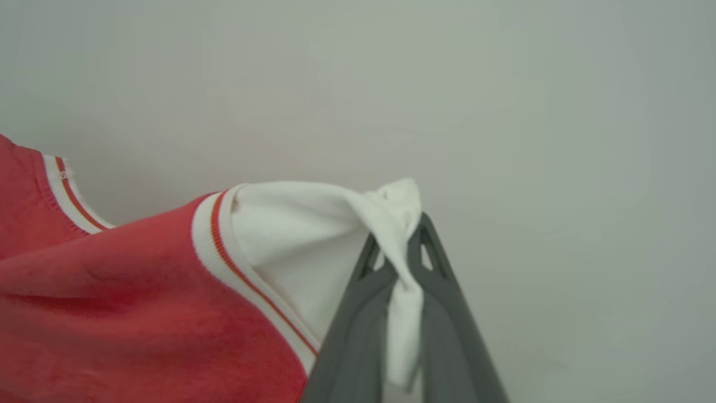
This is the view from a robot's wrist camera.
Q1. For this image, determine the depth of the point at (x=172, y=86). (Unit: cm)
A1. That's 28.7cm.

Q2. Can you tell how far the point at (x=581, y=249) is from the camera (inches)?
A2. 10.6in or so.

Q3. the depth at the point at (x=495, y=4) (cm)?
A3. I'd estimate 21.8cm.

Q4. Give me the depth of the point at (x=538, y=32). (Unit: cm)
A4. Close to 21.9cm.

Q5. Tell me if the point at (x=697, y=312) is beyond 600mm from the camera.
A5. Nope.

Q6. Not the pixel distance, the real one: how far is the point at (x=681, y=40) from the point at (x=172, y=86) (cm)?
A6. I get 34.6cm.

